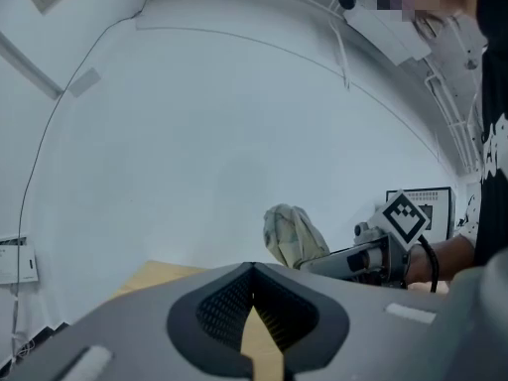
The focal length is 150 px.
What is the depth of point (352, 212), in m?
0.81
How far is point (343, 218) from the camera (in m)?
0.79
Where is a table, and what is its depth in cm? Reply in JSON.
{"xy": [148, 278], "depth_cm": 42.3}
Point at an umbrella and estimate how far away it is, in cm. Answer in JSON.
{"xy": [294, 236], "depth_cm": 21.1}
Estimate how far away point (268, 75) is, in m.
0.76
